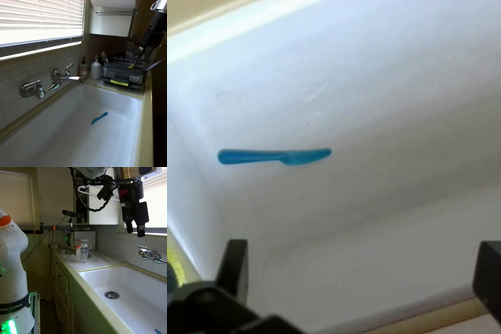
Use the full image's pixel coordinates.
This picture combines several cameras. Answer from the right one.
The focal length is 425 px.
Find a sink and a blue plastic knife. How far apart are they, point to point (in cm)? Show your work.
Sink: pixel (398, 110), depth ≈ 64.0 cm
Blue plastic knife: pixel (275, 156), depth ≈ 65.3 cm
Difference across the image ≈ 19.8 cm
Depth difference = 65.3 - 64.0 = 1.3 cm
Total distance = √(difference across the image² + depth difference²) = √(19.8² + 1.3²) = 19.8 cm
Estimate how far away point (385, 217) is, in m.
0.73
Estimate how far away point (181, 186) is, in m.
0.57
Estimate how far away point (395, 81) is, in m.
0.62
